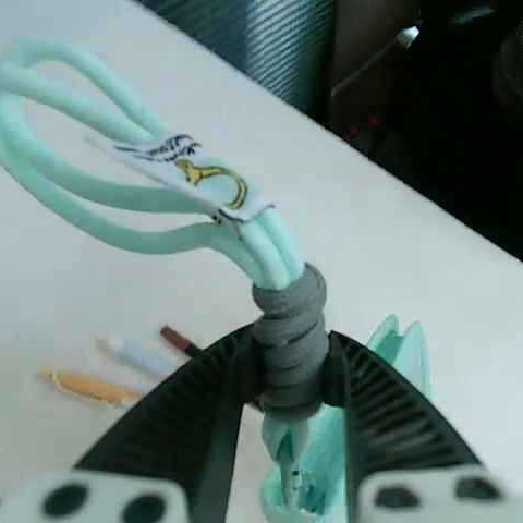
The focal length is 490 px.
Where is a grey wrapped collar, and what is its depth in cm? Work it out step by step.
Location: (296, 300)
Edge pixels: (261, 344), (328, 341)
Size in the image = √((328 - 261)² + (344 - 341)²) = 67 px
Real size ≈ 1.7 cm
Depth = focal length · real size / size in the image = 490 · 1.7 / 67 = 12.4 cm
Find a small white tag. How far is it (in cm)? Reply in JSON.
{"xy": [184, 168], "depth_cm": 10.7}
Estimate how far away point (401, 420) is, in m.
0.10
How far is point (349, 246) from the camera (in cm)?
46.6
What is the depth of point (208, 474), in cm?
8.2
